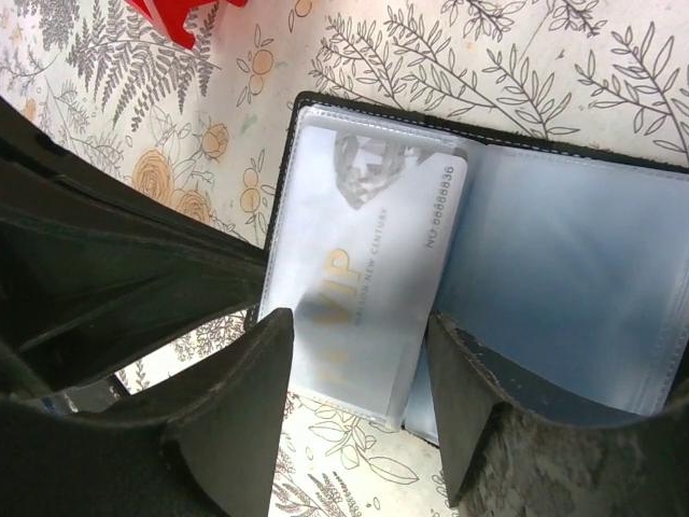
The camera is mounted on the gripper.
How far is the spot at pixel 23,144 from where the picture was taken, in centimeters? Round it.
The depth is 13 centimeters.
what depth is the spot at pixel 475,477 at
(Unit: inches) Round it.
Estimated at 3 inches.
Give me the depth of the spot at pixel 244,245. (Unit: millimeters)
163 millimeters, roughly.
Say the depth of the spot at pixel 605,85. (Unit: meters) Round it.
The camera is 0.13 meters from the spot at pixel 605,85.
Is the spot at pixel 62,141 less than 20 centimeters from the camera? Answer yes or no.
No
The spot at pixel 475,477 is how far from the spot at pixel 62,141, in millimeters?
About 342 millimeters apart.
